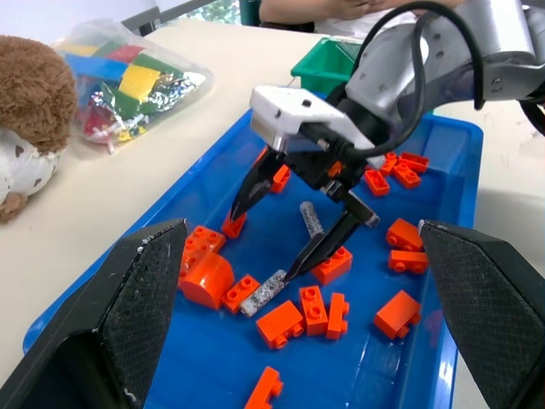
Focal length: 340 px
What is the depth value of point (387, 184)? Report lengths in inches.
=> 13.2 inches
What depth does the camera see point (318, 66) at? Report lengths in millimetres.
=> 476 millimetres
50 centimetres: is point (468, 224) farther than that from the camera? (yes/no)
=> No
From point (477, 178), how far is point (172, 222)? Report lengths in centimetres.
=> 27.3 centimetres
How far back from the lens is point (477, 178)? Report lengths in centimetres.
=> 27.8 centimetres
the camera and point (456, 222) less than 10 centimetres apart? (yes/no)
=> No
